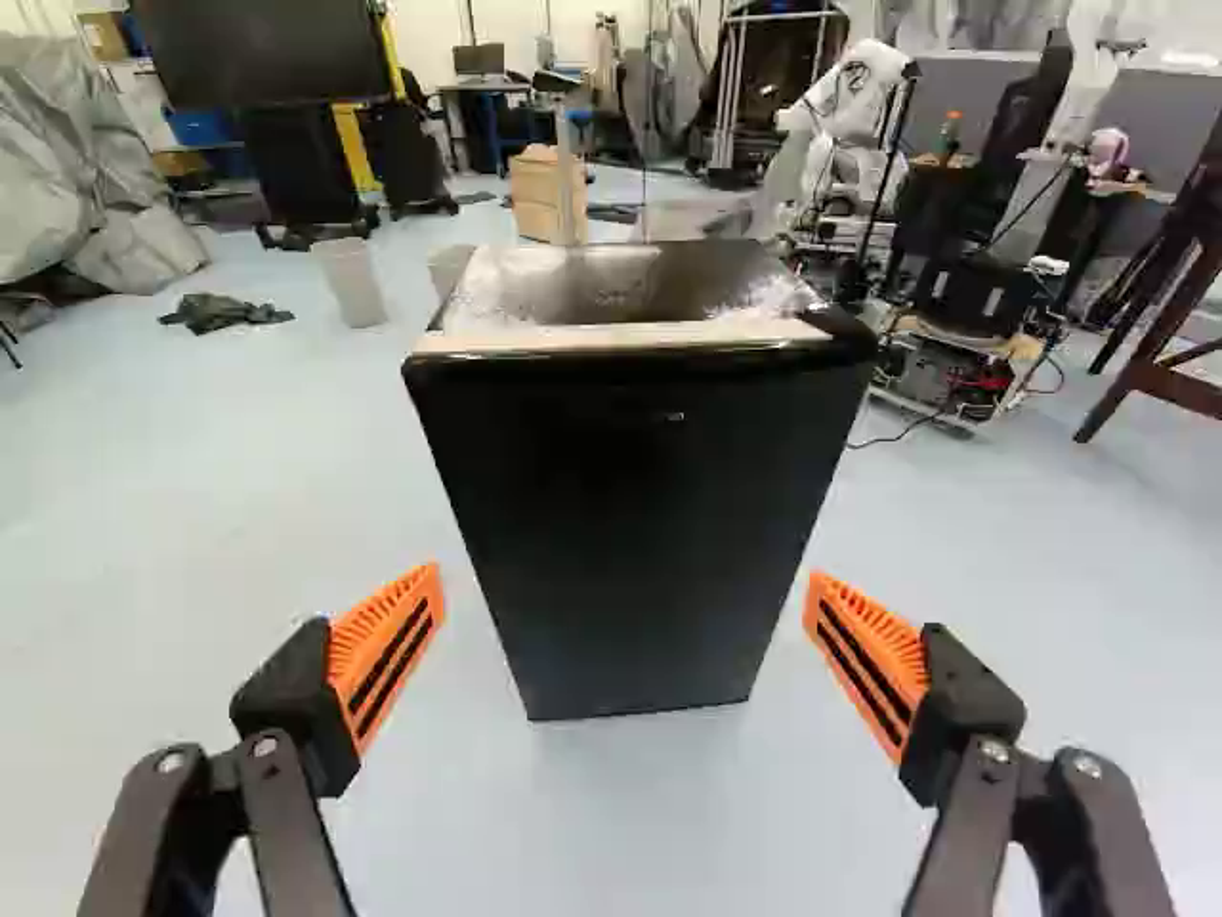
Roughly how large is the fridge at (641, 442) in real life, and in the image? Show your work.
Physical size: about 86.2 cm
Opposite edges: (637, 242), (647, 710)
Size in the image = sqrt((647 - 637)^2 + (710 - 242)^2) = 468 px
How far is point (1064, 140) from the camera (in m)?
1.367
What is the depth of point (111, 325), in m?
2.586
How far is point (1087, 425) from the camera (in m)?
1.656
